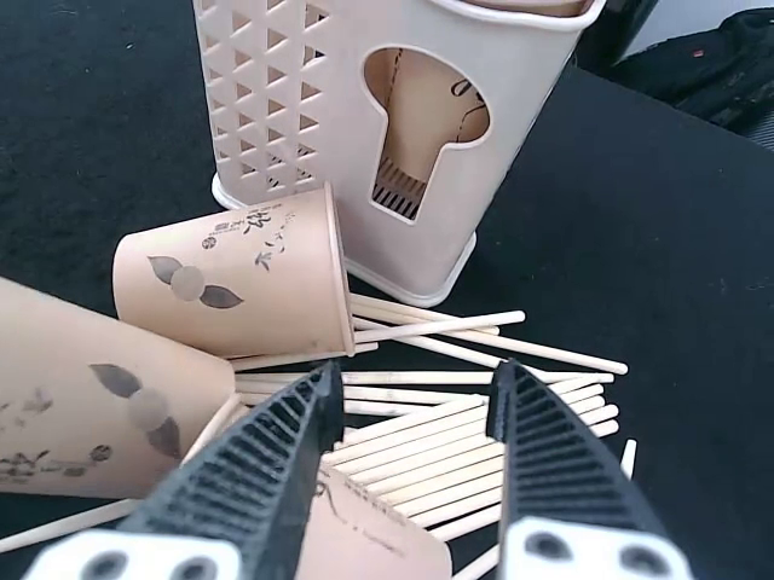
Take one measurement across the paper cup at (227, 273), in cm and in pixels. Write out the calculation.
Actual size ≈ 5.5 cm
Endpoints: (218, 214), (241, 355)
Apparent size = √((241 − 218)² + (355 − 214)²) = 143 px
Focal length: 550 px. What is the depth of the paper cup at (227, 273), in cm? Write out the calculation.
Depth = focal length × actual size / apparent size = 550 × 5.5 / 143 = 21.2 cm
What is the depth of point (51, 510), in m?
0.20
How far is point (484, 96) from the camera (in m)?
0.17
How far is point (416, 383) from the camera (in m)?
0.25
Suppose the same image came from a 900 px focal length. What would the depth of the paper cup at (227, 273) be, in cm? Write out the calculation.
Depth = focal length × actual size / apparent size = 900 × 5.5 / 143 = 34.6 cm
